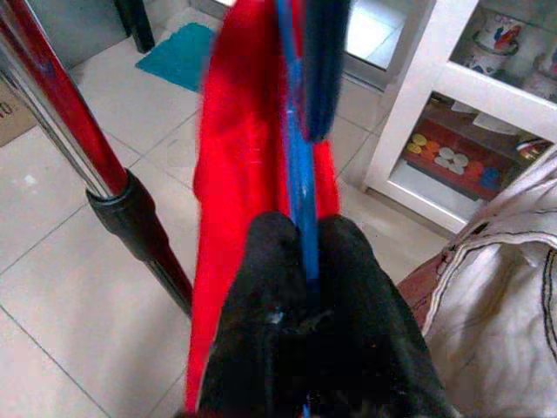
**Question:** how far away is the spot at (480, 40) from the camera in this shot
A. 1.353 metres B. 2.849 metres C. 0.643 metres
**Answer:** C.

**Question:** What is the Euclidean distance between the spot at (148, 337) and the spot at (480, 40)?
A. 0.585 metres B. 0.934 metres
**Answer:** B.

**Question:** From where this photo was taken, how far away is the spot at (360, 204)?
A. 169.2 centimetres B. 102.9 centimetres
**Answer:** B.

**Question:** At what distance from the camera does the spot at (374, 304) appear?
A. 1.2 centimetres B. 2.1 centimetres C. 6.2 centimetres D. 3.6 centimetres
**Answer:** C.

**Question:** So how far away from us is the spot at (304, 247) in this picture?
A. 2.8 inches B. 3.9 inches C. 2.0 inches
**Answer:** A.

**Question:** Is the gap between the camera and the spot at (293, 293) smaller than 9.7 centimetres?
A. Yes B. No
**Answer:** A.

